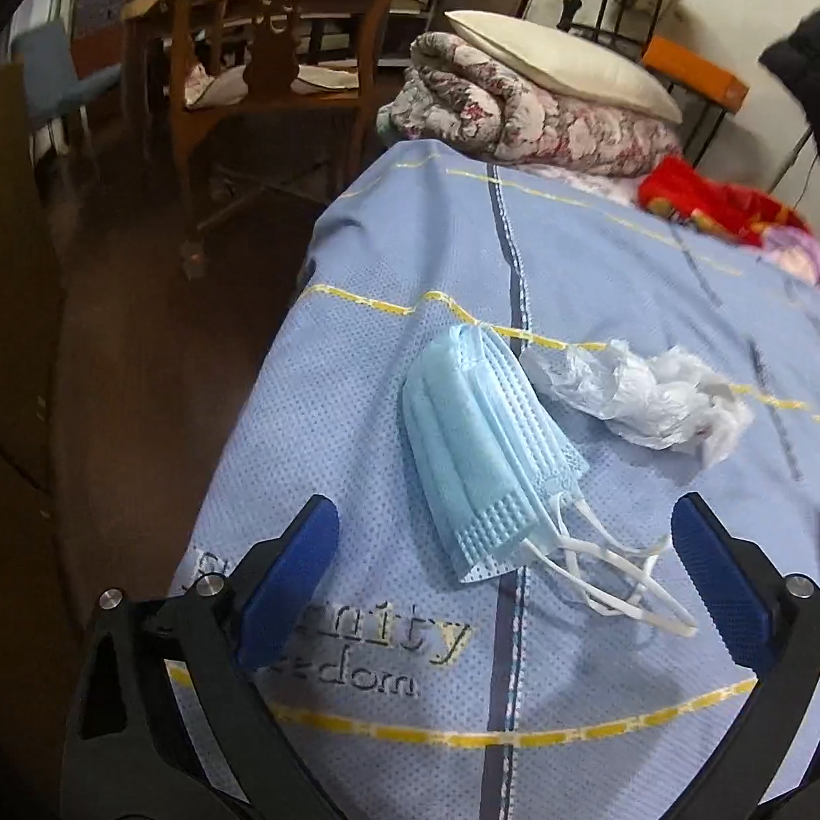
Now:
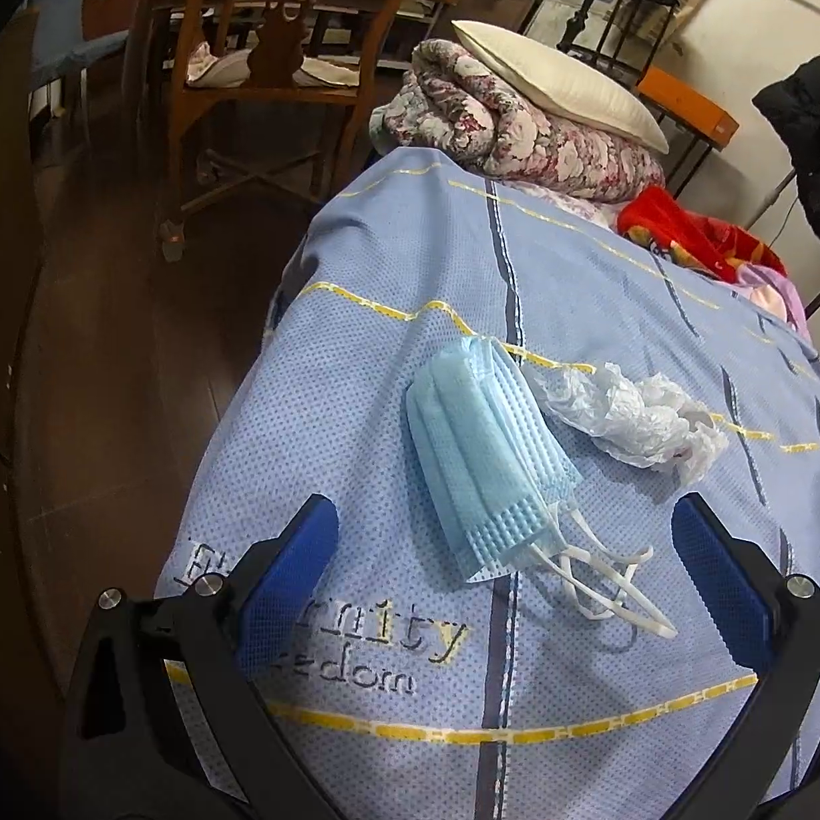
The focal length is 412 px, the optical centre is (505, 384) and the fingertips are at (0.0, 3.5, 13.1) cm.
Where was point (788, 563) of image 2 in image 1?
out of view
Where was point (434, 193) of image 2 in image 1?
[432, 184]
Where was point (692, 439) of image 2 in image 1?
[710, 416]
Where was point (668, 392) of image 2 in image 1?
[684, 366]
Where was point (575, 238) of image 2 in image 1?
[585, 215]
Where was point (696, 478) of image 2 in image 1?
[719, 457]
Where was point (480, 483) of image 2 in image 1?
[466, 480]
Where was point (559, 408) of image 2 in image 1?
[565, 392]
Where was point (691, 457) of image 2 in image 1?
[711, 435]
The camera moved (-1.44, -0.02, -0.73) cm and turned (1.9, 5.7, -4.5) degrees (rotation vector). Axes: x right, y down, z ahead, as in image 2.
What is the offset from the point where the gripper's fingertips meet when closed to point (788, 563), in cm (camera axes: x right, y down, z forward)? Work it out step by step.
Same point in image 1: out of view, so can't triangulate
Estimated depth: about 17.4 cm
Right of the camera: about 15.8 cm
Down from the camera: about 10.0 cm
Offset = (right, down, depth) - fingertips = (15.8, 10.0, 17.4) - (0.0, 3.5, 13.1) = (15.8, 6.5, 4.3) cm
Would the fingertips close on that exact spot? no
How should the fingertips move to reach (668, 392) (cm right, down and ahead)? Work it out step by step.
Same point in image 1: (684, 366)
Lens distortion: too large to triangulate
Estimated depth: about 18.4 cm
Right of the camera: about 7.7 cm
Down from the camera: about 0.4 cm
Offset = (right, down, depth) - fingertips = (7.7, 0.4, 18.4) - (0.0, 3.5, 13.1) = (7.7, -3.1, 5.3) cm
Would the fingertips close on that exact spot? no
